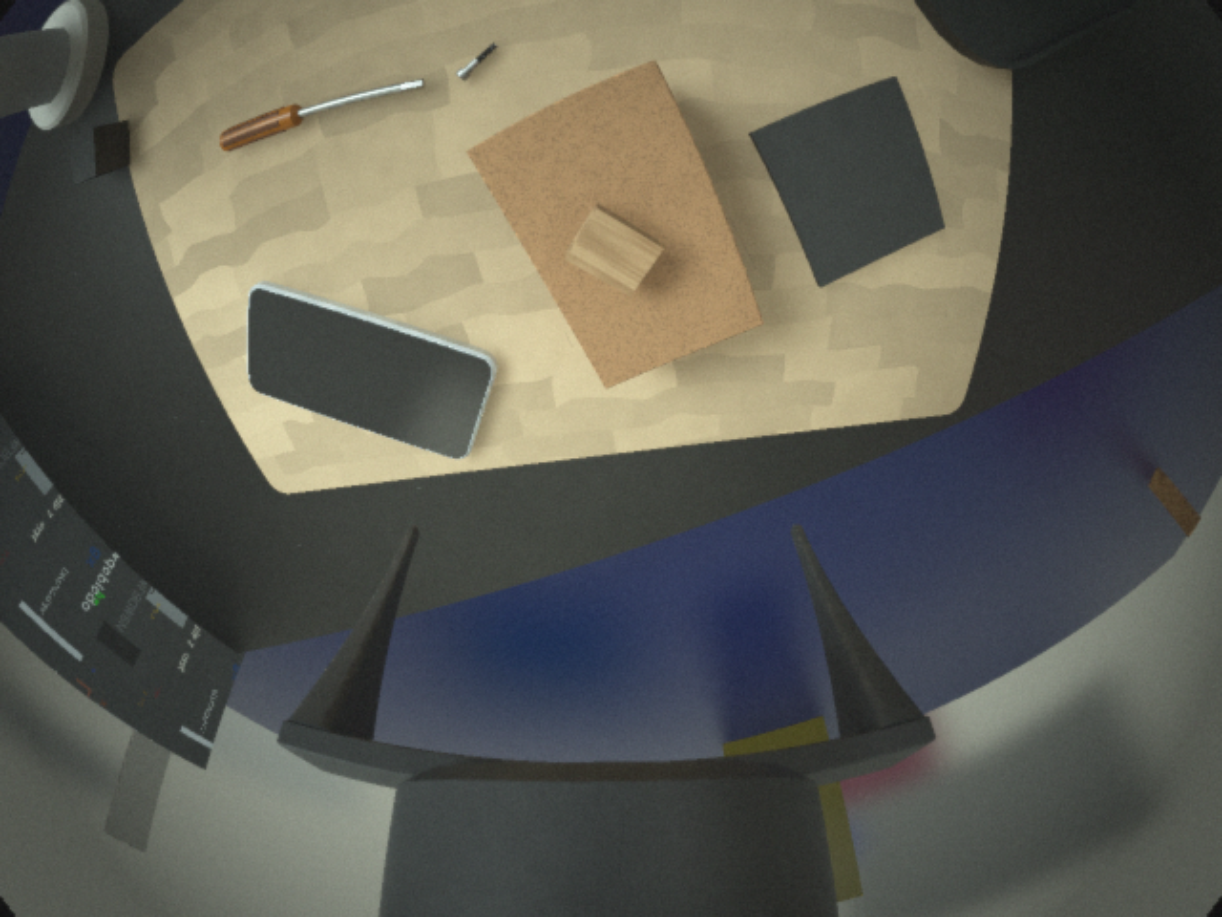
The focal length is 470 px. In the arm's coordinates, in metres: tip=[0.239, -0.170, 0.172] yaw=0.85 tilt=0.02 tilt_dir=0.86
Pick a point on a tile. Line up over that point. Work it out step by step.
Tile: at (852, 178)
Spot straight below the gripper: (599, 371)
Error right in the image ≈ 0.120 m
Error up in the image ≈ 0.089 m
Image right, in the arm's axes = (cos(yaw), sin(yaw)) = (cos(0.85), sin(0.85)) = (0.660, 0.751)
Image up, in the arm's axes = (-sin(yaw), cos(yaw)) = (-0.751, 0.660)
Move = error right × image right + error up × image up = 0.120 × (0.660, 0.751) + 0.089 × (-0.751, 0.660) = (0.012, 0.149) m
New position = tip + move = (0.239, -0.170) + (0.012, 0.149) = (0.251, -0.021) m
Length of the move = √(0.012² + 0.149²) = 0.149 m
Already lined up (within 0.02 m)? 0.149 ≥ 0.02, so no
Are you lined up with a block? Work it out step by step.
Block: at (613, 249)
Spot straight below the gripper: (599, 371)
Error right in the image ≈ 0.005 m
Error up in the image ≈ 0.056 m
Image right, in the arm's axes = (cos(yaw), sin(yaw)) = (cos(0.85), sin(0.85)) = (0.660, 0.751)
Image up, in the arm's axes = (-sin(yaw), cos(yaw)) = (-0.751, 0.660)
Move = error right × image right + error up × image up = 0.005 × (0.660, 0.751) + 0.056 × (-0.751, 0.660) = (-0.039, 0.041) m
New position = tip + move = (0.239, -0.170) + (-0.039, 0.041) = (0.200, -0.129) m
Length of the move = √((-0.039)² + 0.041²) = 0.057 m
Lined up (within 0.02 m)? 0.057 ≥ 0.02, so no
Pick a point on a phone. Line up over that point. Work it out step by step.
Phone: at (367, 369)
Spot straight below the gripper: (599, 371)
Error right in the image ≈ -0.126 m
Error up in the image ≈ -0.011 m
Image right, in the arm's axes = (cos(yaw), sin(yaw)) = (cos(0.85), sin(0.85)) = (0.660, 0.751)
Image up, in the arm's axes = (-sin(yaw), cos(yaw)) = (-0.751, 0.660)
Move = error right × image right + error up × image up = -0.126 × (0.660, 0.751) + (-0.011) × (-0.751, 0.660) = (-0.075, -0.102) m
New position = tip + move = (0.239, -0.170) + (-0.075, -0.102) = (0.164, -0.272) m
Length of the move = √((-0.075)² + (-0.102)²) = 0.127 m
Already lined up (within 0.02 m)? 0.127 ≥ 0.02, so no
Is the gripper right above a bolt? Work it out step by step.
Bolt: at (474, 62)
Spot straight below the gripper: (599, 371)
Error right in the image ≈ -0.052 m
Error up in the image ≈ 0.135 m
Image right, in the arm's axes = (cos(yaw), sin(yaw)) = (cos(0.85), sin(0.85)) = (0.660, 0.751)
Image up, in the arm's axes = (-sin(yaw), cos(yaw)) = (-0.751, 0.660)
Move = error right × image right + error up × image up = -0.052 × (0.660, 0.751) + 0.135 × (-0.751, 0.660) = (-0.136, 0.050) m
New position = tip + move = (0.239, -0.170) + (-0.136, 0.050) = (0.103, -0.120) m
Length of the move = √((-0.136)² + 0.050²) = 0.145 m
Lined up (within 0.02 m)? 0.145 ≥ 0.02, so no
